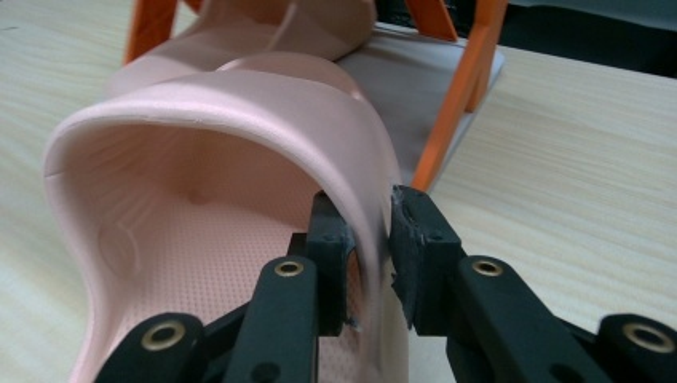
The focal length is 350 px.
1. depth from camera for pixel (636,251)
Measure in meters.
0.175 m.
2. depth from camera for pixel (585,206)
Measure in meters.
0.196 m.
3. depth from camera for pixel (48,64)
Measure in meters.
0.317 m.
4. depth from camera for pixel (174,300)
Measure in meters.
0.144 m.
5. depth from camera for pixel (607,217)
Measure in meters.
0.191 m.
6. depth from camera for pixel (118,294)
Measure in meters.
0.134 m.
